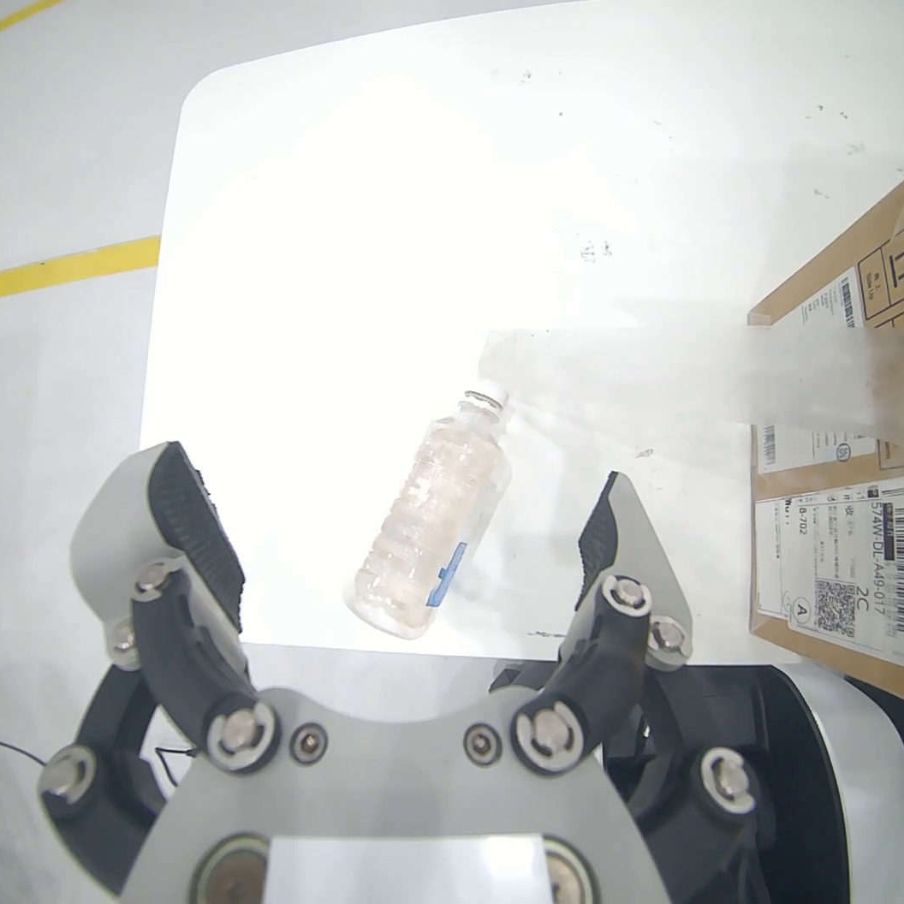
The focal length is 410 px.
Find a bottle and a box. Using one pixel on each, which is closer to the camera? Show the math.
Bottle: at (436, 522), depth ≈ 26.2 cm
Box: at (847, 556), depth ≈ 18.2 cm
Depths: 18.2 < 26.2
Closer: box
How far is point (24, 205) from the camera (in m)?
1.28
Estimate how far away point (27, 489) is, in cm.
111.7
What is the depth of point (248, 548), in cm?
34.6
